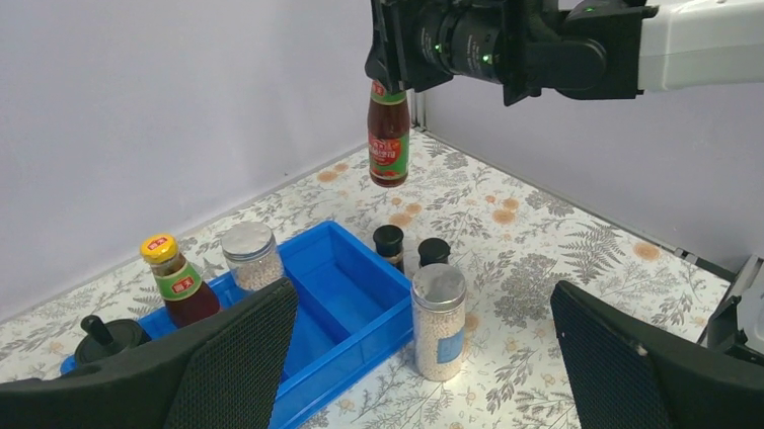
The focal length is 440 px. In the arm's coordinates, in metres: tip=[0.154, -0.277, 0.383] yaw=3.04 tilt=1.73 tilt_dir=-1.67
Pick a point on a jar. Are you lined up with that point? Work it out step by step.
Jar: at (440, 279)
Where the gripper would land if lowered straight down: below the picture
Offset right in the picture ≈ 0.013 m
Offset up in the picture ≈ 0.215 m
Picture right, in the arm's axes = (cos(yaw), sin(yaw)) = (cos(3.04), sin(3.04)) = (-0.995, 0.101)
Picture up, in the arm's axes = (-sin(yaw), cos(yaw)) = (-0.101, -0.995)
Move = offset right × picture right + offset up × picture up = 0.013 × (-0.995, 0.101) + 0.215 × (-0.101, -0.995) = (-0.035, -0.213) m
New position = tip + move = (0.154, -0.277) + (-0.035, -0.213) = (0.119, -0.490) m
Distance to move = √((-0.035)² + (-0.213)²) = 0.216 m
Lined up (within 0.02 m)? 0.216 ≥ 0.02, so no
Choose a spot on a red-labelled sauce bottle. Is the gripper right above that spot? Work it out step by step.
Red-labelled sauce bottle: at (389, 121)
Where the gripper would land if lowered straight down: below the picture
Offset right in the picture ≈ -0.046 m
Offset up in the picture ≈ 0.376 m
Picture right, in the arm's axes = (cos(yaw), sin(yaw)) = (cos(3.04), sin(3.04)) = (-0.995, 0.101)
Picture up, in the arm's axes = (-sin(yaw), cos(yaw)) = (-0.101, -0.995)
Move = offset right × picture right + offset up × picture up = -0.046 × (-0.995, 0.101) + 0.376 × (-0.101, -0.995) = (0.008, -0.379) m
New position = tip + move = (0.154, -0.277) + (0.008, -0.379) = (0.162, -0.656) m
Distance to move = √(0.008² + (-0.379)²) = 0.379 m
Lined up (within 0.02 m)? 0.379 ≥ 0.02, so no
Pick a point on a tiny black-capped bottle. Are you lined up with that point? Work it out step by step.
Tiny black-capped bottle: at (389, 233)
Where the gripper would land if lowered straight down: below the picture
Offset right in the picture ≈ -0.052 m
Offset up in the picture ≈ 0.341 m
Picture right, in the arm's axes = (cos(yaw), sin(yaw)) = (cos(3.04), sin(3.04)) = (-0.995, 0.101)
Picture up, in the arm's axes = (-sin(yaw), cos(yaw)) = (-0.101, -0.995)
Move = offset right × picture right + offset up × picture up = -0.052 × (-0.995, 0.101) + 0.341 × (-0.101, -0.995) = (0.017, -0.345) m
New position = tip + move = (0.154, -0.277) + (0.017, -0.345) = (0.171, -0.622) m
Distance to move = √(0.017² + (-0.345)²) = 0.345 m
Lined up (within 0.02 m)? 0.345 ≥ 0.02, so no
